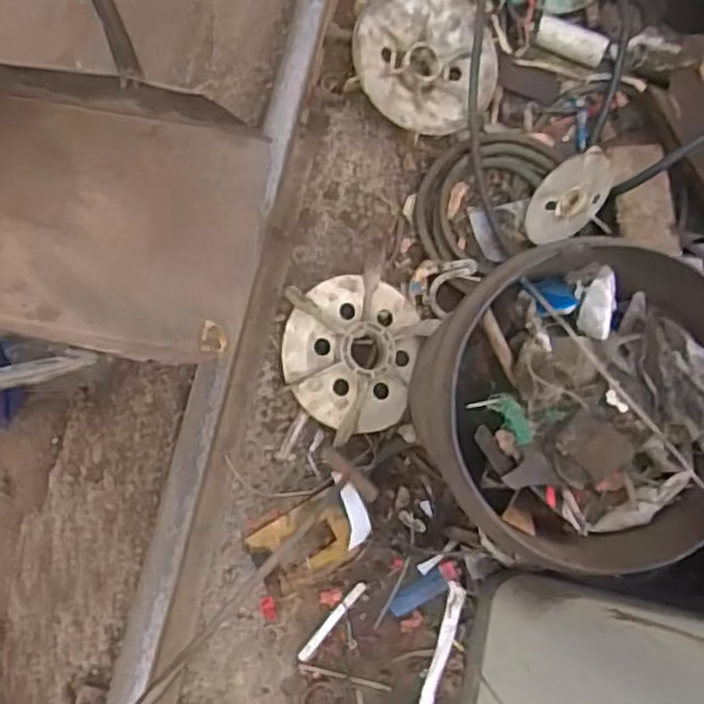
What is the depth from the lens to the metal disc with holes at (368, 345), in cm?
95.3
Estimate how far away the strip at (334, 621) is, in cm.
94.5
